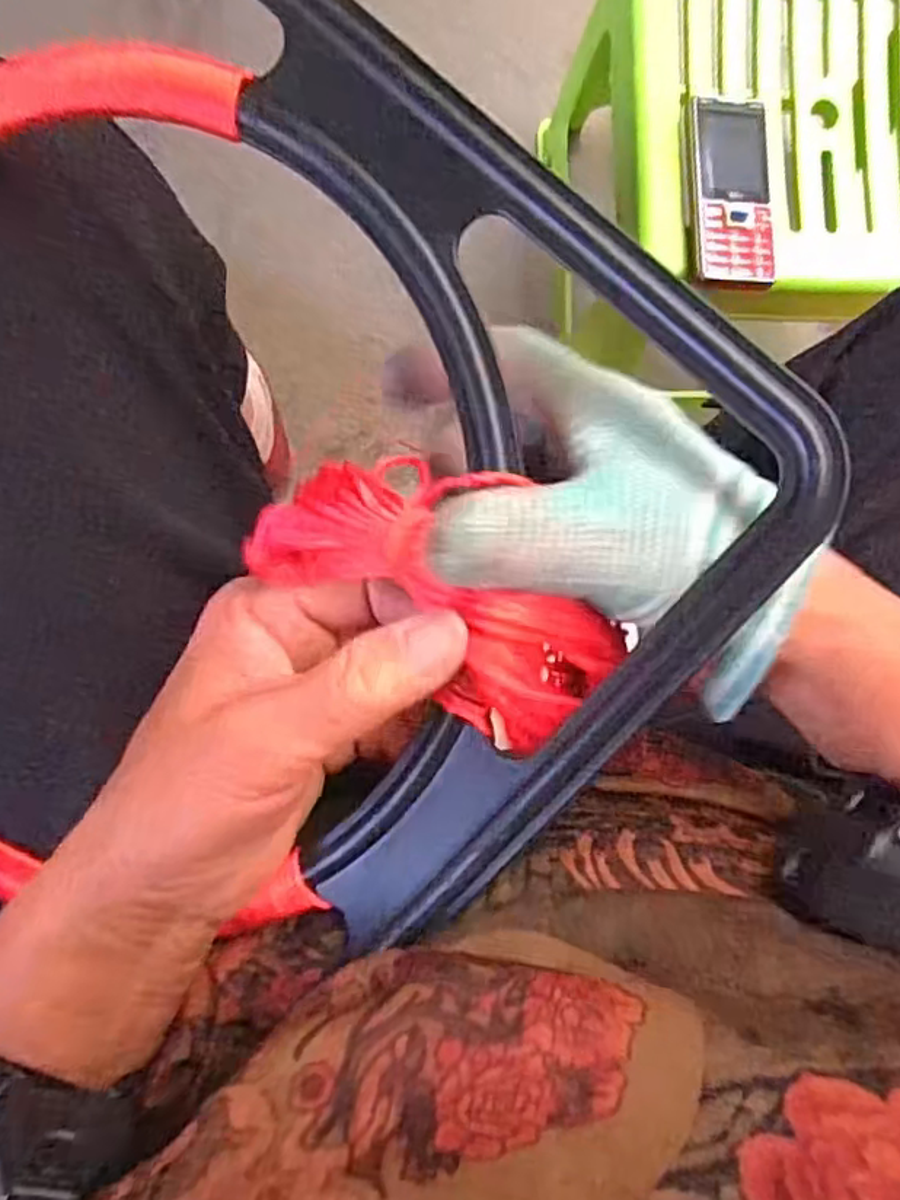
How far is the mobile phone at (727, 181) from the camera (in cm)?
53.7
